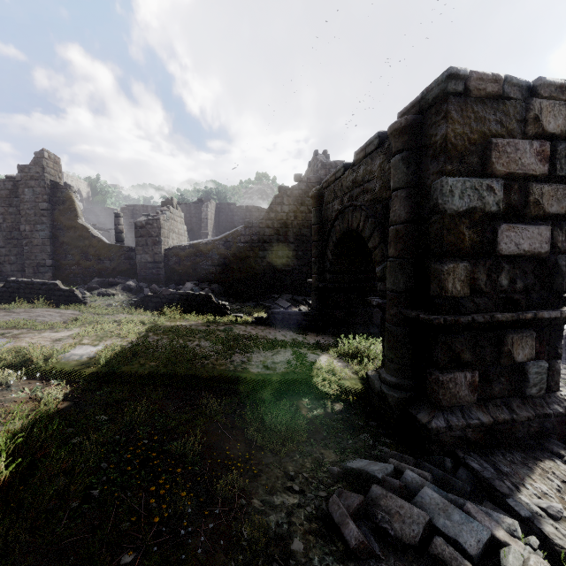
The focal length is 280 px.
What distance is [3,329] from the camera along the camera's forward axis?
6.86 metres

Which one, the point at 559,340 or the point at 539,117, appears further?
the point at 559,340

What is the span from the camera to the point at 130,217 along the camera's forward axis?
3322cm

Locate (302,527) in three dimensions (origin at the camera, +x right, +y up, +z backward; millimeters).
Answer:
(215, -2768, -3203)

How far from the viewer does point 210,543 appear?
9.42ft

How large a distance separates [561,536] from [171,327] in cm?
821

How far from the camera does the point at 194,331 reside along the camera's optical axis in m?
7.98

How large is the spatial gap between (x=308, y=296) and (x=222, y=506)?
12.9 metres

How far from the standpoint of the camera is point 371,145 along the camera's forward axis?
6.61 meters

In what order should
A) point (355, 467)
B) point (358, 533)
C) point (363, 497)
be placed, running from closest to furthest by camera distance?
point (358, 533) < point (363, 497) < point (355, 467)

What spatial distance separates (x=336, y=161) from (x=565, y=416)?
13495 mm

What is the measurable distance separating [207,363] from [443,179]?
18.5 feet

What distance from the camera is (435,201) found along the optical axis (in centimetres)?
453

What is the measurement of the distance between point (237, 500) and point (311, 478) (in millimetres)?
1096

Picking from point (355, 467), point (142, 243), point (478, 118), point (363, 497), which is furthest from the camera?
point (142, 243)

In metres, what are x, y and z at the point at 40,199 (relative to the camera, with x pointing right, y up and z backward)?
(-12.25, 4.22, -14.28)

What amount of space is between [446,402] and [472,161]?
12.9 ft

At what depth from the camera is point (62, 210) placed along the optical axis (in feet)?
47.9

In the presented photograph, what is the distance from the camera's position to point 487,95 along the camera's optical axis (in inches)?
172

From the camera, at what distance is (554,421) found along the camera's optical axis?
4.96m

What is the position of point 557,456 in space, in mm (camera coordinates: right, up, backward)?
(4469, -2828, -4605)

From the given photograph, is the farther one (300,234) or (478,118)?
(300,234)

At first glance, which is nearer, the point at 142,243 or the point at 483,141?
the point at 483,141
